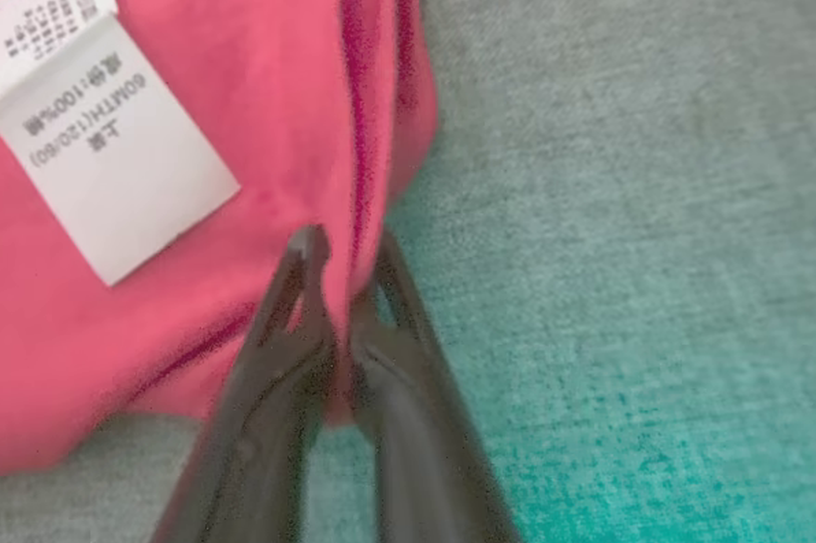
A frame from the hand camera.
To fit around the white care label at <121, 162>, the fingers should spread 1 in.
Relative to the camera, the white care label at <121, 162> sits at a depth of 4 in.
